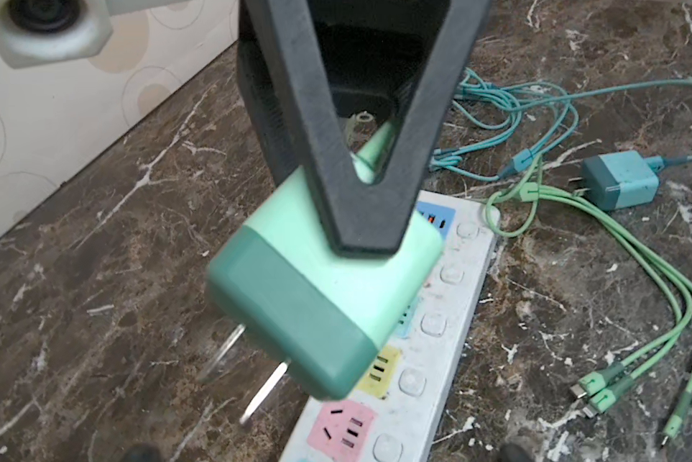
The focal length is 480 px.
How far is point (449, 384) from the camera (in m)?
0.32
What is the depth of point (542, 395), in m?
0.32
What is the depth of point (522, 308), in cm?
36.1
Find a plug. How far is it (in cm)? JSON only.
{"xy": [620, 180], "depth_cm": 38.8}
